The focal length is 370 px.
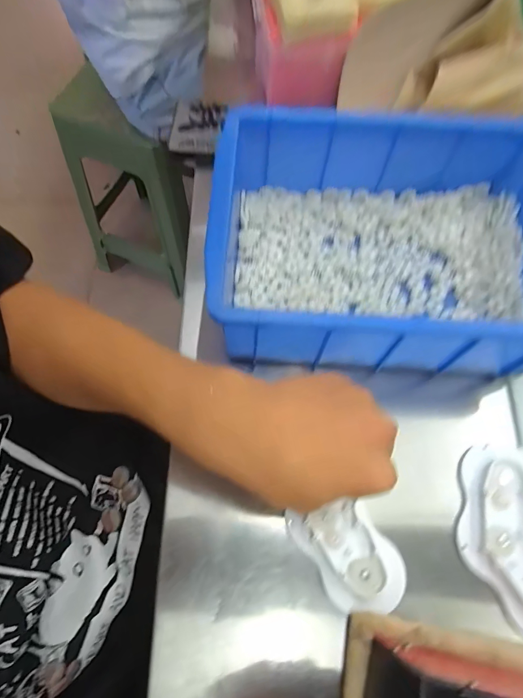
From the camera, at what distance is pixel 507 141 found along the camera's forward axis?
0.375m

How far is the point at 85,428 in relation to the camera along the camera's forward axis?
346 mm

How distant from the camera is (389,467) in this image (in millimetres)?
202

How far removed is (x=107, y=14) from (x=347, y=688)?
98.0 centimetres

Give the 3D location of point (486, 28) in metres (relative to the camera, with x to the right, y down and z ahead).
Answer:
(0.200, -0.276, 0.411)

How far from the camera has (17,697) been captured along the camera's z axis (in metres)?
0.235

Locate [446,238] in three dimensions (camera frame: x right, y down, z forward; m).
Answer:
(0.177, -0.097, 0.397)

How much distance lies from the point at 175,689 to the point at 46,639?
0.242 metres

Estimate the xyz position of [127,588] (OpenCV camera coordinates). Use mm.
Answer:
(-118, 212, 282)

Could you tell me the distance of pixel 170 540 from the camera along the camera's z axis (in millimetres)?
508

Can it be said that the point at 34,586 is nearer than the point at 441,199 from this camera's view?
Yes

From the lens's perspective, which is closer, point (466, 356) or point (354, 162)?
point (466, 356)

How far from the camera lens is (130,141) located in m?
0.956

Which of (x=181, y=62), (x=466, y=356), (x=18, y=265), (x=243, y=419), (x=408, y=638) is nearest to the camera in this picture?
(x=243, y=419)

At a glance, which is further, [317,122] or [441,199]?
[441,199]

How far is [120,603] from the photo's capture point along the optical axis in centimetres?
27.4

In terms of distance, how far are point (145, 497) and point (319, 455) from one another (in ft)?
0.677

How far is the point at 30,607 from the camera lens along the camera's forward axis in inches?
9.04

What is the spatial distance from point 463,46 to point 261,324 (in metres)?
0.352

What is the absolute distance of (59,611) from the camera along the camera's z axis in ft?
0.853

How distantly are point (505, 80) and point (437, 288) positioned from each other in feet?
0.700

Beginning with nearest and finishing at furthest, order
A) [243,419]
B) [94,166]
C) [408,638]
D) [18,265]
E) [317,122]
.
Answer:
[243,419] → [408,638] → [18,265] → [317,122] → [94,166]

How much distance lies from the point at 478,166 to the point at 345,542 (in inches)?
14.24
